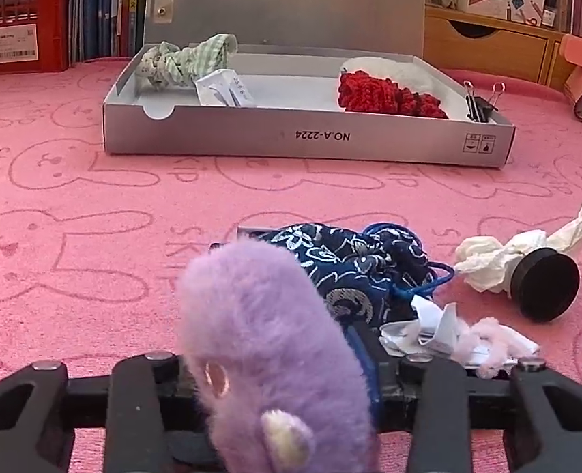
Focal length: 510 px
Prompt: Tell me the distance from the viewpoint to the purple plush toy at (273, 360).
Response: Approximately 9.6 cm

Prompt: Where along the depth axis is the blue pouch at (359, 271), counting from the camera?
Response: Approximately 19.0 cm

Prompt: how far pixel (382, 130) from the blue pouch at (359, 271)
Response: Approximately 18.0 cm

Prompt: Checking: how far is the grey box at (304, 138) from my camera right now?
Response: Approximately 33.9 cm

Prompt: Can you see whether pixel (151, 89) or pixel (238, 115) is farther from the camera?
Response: Pixel (151, 89)

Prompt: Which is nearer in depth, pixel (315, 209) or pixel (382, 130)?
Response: Pixel (315, 209)

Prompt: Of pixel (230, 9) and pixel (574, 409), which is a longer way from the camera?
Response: Pixel (230, 9)

